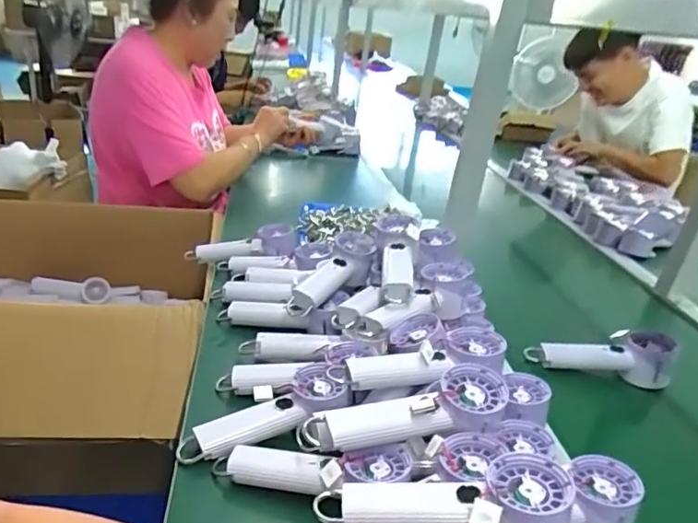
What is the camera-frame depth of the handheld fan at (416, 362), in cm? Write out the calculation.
Opposite edges: (345, 371), (507, 345)
Real span parallel to the image plane: about 17.9 cm
Apparent span = sqrt((507 - 345)^2 + (371 - 345)^2) = 164 px
Focal length: about 560 px
Distance = focal length * real span / apparent span = 560 * 17.9 / 164 = 61.1 cm
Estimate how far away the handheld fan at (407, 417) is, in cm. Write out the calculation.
Opposite edges: (300, 428), (508, 393)
Real span parallel to the image plane: about 20.6 cm
Apparent span = sqrt((508 - 300)^2 + (428 - 393)^2) = 211 px
Distance = focal length * real span / apparent span = 560 * 20.6 / 211 = 54.7 cm
